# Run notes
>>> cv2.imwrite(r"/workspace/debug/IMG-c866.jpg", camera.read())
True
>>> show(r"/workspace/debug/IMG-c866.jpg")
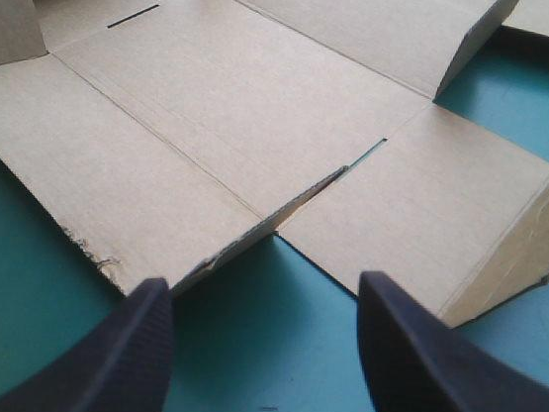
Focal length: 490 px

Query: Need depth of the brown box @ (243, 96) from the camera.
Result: about 385 mm
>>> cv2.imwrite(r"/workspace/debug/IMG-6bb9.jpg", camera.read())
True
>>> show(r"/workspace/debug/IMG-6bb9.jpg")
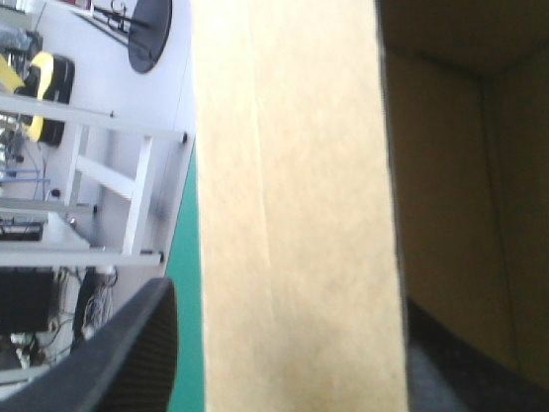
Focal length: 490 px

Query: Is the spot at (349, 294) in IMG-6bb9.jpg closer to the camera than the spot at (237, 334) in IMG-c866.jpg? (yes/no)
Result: yes
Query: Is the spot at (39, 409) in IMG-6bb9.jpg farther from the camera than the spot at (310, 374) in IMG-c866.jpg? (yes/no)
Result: no
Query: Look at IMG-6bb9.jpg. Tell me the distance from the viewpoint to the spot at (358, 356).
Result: about 86 mm
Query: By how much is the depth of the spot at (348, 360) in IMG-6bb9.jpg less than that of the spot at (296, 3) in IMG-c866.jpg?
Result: 382 mm
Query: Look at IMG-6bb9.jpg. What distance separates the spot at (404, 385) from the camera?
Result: about 79 mm
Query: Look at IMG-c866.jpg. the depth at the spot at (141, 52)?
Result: about 420 mm
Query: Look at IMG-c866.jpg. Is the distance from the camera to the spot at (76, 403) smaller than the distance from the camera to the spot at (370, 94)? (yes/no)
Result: yes
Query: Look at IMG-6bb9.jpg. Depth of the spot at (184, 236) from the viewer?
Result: about 535 mm
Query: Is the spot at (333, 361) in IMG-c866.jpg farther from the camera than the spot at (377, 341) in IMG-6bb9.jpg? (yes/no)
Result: yes
